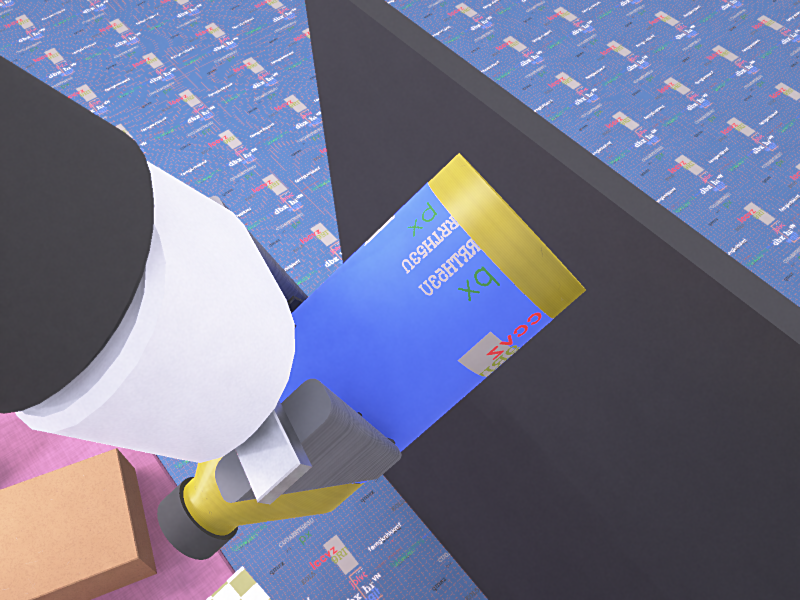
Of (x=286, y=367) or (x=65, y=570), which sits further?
(x=65, y=570)

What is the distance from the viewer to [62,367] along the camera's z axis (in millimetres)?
158

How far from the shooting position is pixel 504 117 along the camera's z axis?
492 millimetres

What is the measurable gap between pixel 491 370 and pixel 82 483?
0.431m

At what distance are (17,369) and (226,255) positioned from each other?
0.061 m

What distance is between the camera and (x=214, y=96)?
2073 millimetres

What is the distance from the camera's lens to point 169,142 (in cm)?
197.8

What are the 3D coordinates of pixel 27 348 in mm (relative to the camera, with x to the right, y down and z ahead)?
(-74, 10, 150)

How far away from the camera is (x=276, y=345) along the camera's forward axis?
0.194m

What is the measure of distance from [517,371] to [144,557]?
1.154 feet

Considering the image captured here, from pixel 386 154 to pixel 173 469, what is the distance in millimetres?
1033

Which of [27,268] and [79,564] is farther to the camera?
[79,564]

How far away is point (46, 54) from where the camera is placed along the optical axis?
7.182 ft

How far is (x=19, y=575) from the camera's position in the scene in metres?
0.537

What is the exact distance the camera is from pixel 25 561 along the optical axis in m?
0.542

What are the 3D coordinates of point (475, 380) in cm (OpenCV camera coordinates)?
(2.6, 2.8, 26.1)

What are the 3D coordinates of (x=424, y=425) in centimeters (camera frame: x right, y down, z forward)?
(0.9, 4.4, 26.6)

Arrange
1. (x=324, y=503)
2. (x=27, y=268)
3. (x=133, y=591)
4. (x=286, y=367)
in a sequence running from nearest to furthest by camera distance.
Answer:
(x=27, y=268) → (x=286, y=367) → (x=324, y=503) → (x=133, y=591)

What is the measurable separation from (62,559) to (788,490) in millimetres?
498

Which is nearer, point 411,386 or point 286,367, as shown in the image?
point 286,367

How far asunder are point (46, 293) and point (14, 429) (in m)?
0.581

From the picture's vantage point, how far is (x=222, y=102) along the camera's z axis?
2.059 meters

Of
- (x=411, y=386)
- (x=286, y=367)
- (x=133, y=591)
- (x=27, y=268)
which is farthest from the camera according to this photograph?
(x=133, y=591)
